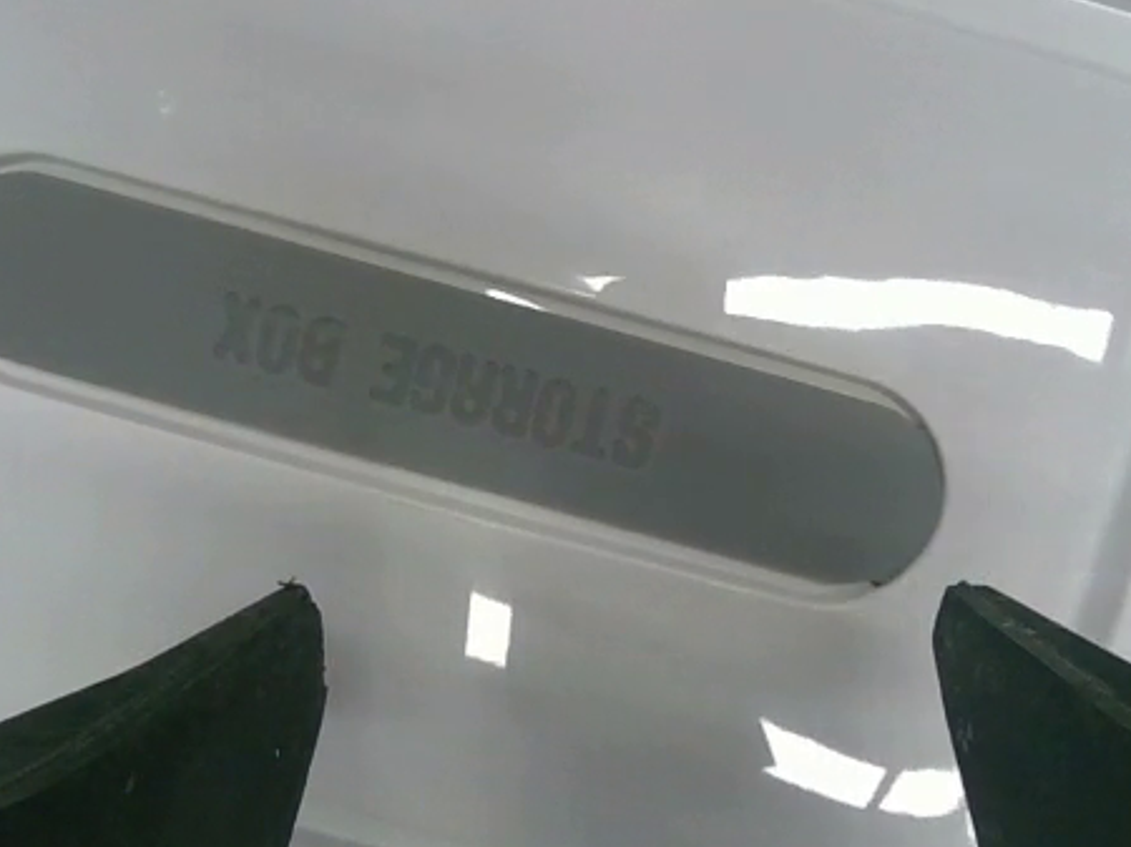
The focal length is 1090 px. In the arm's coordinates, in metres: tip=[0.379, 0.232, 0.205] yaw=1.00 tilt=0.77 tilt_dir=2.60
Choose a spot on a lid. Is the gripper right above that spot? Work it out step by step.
Lid: at (619, 252)
Going straight down, the gripper lands at: (603, 550)
Gap right in the image ≈ 0.003 m
Gap up in the image ≈ 0.048 m
Image right, in the arm's axes = (cos(yaw), sin(yaw)) = (cos(1.00), sin(1.00)) = (0.540, 0.841)
Image up, in the arm's axes = (-sin(yaw), cos(yaw)) = (-0.841, 0.540)
Move = gap right · image right + gap up · image up = 0.003 · (0.540, 0.841) + 0.048 · (-0.841, 0.540) = (-0.039, 0.028) m
Goal = tip + move = (0.379, 0.232) + (-0.039, 0.028) = (0.340, 0.260) m
Distance to move = √((-0.039)² + 0.028²) = 0.048 m
Lined up (within 0.02 m)? 0.048 ≥ 0.02, so no
